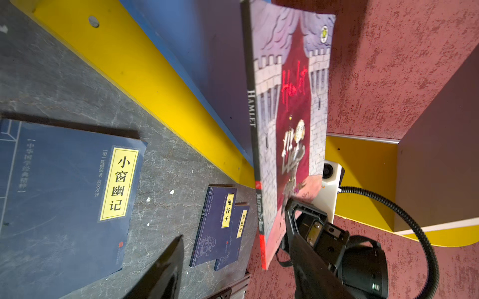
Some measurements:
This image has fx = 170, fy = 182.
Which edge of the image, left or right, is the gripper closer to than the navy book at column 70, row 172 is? right
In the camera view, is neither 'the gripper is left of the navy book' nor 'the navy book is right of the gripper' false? no
